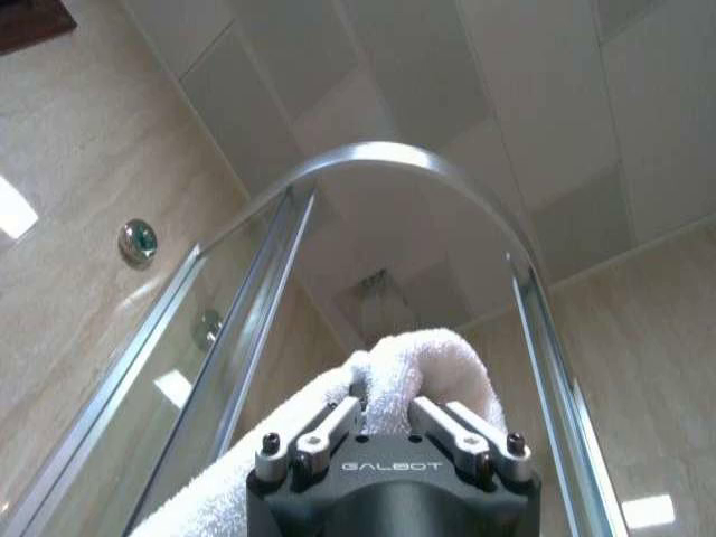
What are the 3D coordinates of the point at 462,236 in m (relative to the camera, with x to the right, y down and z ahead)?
(0.372, -0.104, 1.350)

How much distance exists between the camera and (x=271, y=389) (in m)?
1.23

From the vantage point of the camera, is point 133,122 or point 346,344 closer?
point 133,122

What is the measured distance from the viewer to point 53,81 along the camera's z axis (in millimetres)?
895

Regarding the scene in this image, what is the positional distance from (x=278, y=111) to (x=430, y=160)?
624 mm

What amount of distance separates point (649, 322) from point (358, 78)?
1.08m

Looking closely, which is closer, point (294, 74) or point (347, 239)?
point (294, 74)

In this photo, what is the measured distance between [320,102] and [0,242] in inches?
33.21

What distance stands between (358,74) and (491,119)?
434mm

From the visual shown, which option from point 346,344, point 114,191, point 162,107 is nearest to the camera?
point 114,191

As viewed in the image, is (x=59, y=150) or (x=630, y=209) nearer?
(x=59, y=150)

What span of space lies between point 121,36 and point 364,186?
833mm

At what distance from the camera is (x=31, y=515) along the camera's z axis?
61.3 centimetres

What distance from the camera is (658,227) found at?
4.122 ft

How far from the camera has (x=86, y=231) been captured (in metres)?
0.86

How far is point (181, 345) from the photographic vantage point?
943 millimetres

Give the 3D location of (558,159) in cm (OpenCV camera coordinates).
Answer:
(64.2, -28.1, 118.7)

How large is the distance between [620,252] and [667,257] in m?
0.13

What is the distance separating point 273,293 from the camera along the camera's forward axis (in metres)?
0.68

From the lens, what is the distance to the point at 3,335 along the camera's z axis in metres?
0.68

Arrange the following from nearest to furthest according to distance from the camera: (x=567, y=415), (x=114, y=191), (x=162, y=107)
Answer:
(x=567, y=415) → (x=114, y=191) → (x=162, y=107)

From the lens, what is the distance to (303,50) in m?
1.14

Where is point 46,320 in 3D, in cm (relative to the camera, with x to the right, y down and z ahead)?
(-64.4, 7.1, 73.7)
